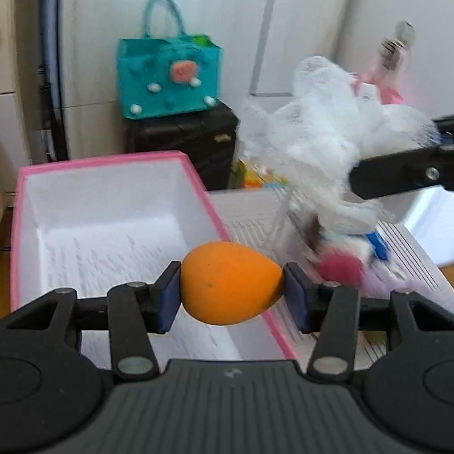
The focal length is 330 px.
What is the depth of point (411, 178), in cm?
13.0
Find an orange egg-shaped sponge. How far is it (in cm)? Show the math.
Pixel: (227, 282)
Opposite edges: (231, 242), (231, 324)
Size in the image = 324 - 242 = 82 px
Physical size ≈ 3.5 cm
Depth = focal length × physical size / size in the image = 330 × 3.5 / 82 = 14.1 cm
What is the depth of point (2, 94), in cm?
92.2
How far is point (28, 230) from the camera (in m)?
0.318
